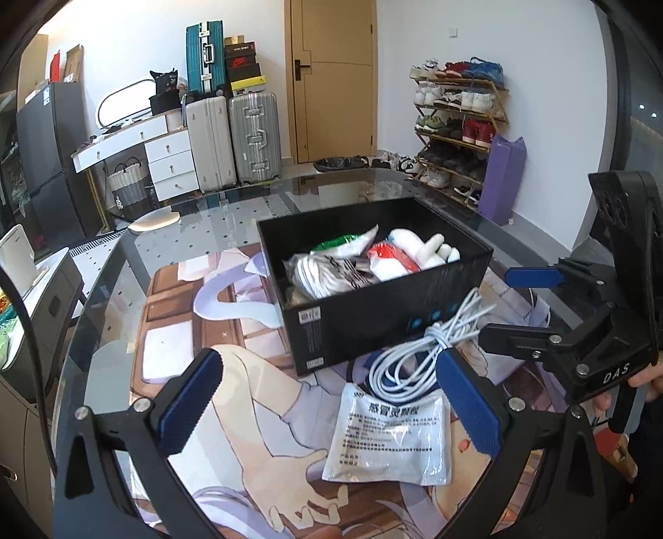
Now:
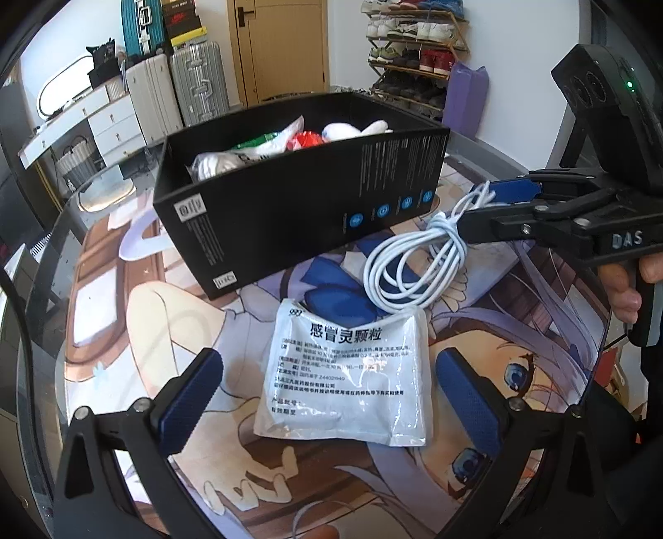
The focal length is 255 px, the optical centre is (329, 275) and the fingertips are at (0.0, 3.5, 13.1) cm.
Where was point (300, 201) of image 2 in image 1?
[383, 313]
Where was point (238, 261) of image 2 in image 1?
[327, 350]
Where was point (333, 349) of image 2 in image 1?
[384, 420]
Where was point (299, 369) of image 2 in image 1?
[360, 434]
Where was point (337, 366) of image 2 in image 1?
[386, 432]
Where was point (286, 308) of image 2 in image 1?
[351, 390]
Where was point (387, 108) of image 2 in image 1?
[443, 221]
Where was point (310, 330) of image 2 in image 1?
[369, 407]
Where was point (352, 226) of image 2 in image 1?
[413, 327]
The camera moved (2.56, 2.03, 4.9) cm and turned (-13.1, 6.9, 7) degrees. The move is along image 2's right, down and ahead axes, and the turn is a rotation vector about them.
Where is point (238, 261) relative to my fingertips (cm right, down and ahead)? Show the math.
In image 1: (327, 350)
Lens distortion: too large to triangulate
Estimated depth ≈ 13.3 cm
Right of the camera ≈ -5.0 cm
Down from the camera ≈ -0.8 cm
From the fingertips = (right, down, depth) − fingertips = (-5.0, -0.8, 13.3) − (0.0, 3.5, 13.1) = (-5.0, -4.3, 0.2) cm
Would the fingertips close on that exact spot? no
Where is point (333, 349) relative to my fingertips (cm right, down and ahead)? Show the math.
In image 1: (384, 420)
Lens distortion: too large to triangulate
Estimated depth ≈ 11.7 cm
Right of the camera = (x − centre x) × depth / focal length = (333 − 329) × 11.7 / 255 = 0.2 cm
Down from the camera = (y − centre y) × depth / focal length = (349 − 275) × 11.7 / 255 = 3.4 cm
From the fingertips = (right, down, depth) − fingertips = (0.2, 3.4, 11.7) − (0.0, 3.5, 13.1) = (0.2, -0.1, -1.4) cm
Would the fingertips close on that exact spot? yes
